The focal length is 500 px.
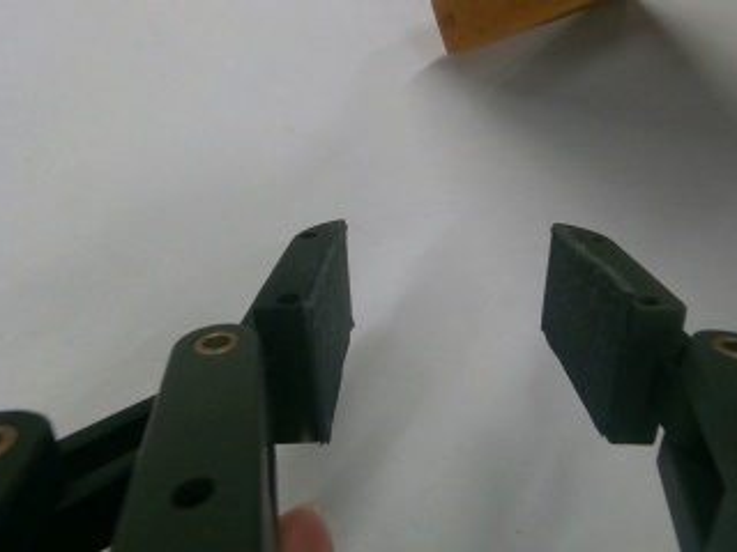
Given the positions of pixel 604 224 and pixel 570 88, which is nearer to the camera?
pixel 604 224

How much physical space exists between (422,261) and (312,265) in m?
0.064

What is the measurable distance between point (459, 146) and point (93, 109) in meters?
0.123

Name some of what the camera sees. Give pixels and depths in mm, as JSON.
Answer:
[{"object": "block", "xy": [503, 21], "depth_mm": 171}]

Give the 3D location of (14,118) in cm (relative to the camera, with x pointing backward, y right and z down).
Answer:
(-16.7, -11.1, -5.0)

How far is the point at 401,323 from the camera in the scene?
137mm

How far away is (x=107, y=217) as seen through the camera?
0.150 metres

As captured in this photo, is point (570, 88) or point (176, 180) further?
point (570, 88)

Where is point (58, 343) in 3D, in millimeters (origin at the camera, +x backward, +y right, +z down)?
(-130, -76, 17)

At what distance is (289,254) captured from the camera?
0.095m

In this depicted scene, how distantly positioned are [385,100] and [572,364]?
126mm

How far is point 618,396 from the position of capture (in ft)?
0.246

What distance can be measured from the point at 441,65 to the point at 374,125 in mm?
44

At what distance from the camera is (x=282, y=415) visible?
8.1cm

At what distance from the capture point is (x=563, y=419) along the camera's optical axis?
12.5cm

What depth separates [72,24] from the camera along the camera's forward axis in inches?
7.60

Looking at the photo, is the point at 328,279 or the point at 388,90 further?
the point at 388,90

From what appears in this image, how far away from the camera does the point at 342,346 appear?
102mm
